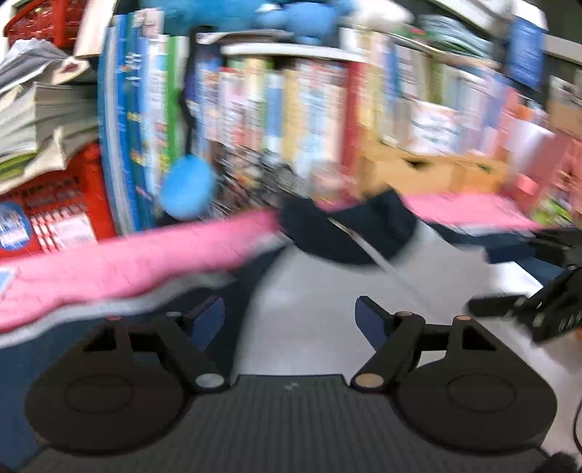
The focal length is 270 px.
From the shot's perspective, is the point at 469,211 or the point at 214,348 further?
the point at 469,211

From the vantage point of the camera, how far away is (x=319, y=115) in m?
0.371

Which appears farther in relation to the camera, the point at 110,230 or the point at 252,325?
the point at 110,230

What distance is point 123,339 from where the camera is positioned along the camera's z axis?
72 millimetres

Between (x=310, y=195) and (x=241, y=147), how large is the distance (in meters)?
0.126

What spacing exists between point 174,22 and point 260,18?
11.4cm

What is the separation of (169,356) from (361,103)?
382 mm

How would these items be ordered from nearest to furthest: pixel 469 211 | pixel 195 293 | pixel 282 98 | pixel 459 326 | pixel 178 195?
pixel 459 326
pixel 195 293
pixel 178 195
pixel 282 98
pixel 469 211

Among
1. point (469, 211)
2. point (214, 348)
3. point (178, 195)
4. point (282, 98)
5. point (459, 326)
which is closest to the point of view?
point (459, 326)

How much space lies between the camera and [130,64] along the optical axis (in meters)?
0.214

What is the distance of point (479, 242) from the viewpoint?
1.047 ft

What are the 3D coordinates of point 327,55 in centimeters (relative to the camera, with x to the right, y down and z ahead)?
(5.0, -24.7, 30.9)

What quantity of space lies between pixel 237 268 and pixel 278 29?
31.2 cm

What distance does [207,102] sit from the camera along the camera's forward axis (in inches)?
11.71

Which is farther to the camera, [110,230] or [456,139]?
[456,139]

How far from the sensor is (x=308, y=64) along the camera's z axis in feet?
1.063

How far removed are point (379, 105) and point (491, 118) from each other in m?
0.343

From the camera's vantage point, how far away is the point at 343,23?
332 mm

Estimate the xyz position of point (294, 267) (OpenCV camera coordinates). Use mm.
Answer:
(3, 30, 255)

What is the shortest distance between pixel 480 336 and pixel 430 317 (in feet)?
0.523

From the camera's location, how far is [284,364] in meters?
0.174

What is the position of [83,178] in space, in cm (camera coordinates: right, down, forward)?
(-23.5, -6.5, 23.8)

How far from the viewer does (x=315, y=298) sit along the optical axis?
0.228 m
